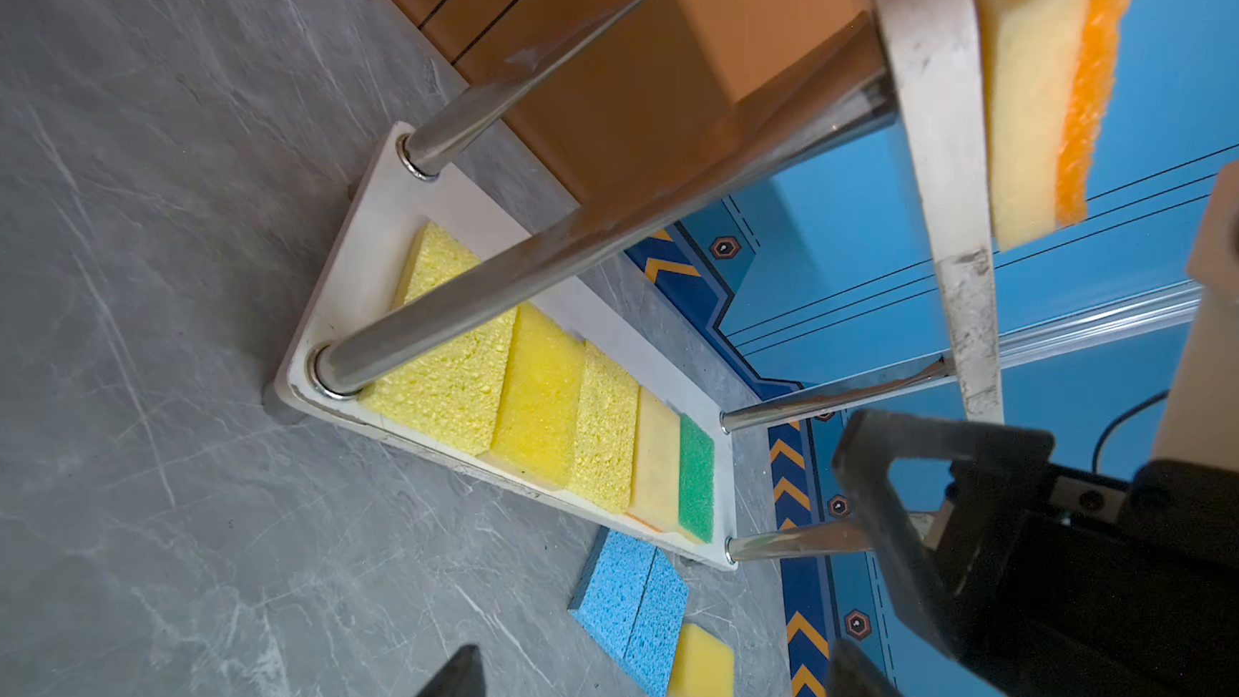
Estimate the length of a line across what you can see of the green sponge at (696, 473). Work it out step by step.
Actual span ≈ 11.7 cm
Edge pixels: (695, 541), (697, 426)
Span in the image = √((697 − 695)² + (541 − 426)²) = 115 px
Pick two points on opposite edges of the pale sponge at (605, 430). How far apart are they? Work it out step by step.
Actual span ≈ 12.2 cm
Edge pixels: (598, 506), (613, 362)
Span in the image = √((613 − 598)² + (506 − 362)²) = 145 px
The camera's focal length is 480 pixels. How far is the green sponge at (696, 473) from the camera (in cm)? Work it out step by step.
Distance from the camera = focal length × actual span / span in the image = 480 × 11.7 / 115 = 48.8 cm
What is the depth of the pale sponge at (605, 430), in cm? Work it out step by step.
Distance from the camera = focal length × actual span / span in the image = 480 × 12.2 / 145 = 40.4 cm
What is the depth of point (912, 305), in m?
0.802
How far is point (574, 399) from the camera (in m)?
0.376
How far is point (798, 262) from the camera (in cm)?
73.2
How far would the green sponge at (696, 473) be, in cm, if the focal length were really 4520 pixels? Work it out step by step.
Distance from the camera = focal length × actual span / span in the image = 4520 × 11.7 / 115 = 459.9 cm
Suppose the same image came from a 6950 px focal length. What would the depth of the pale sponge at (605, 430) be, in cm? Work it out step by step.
Distance from the camera = focal length × actual span / span in the image = 6950 × 12.2 / 145 = 584.8 cm
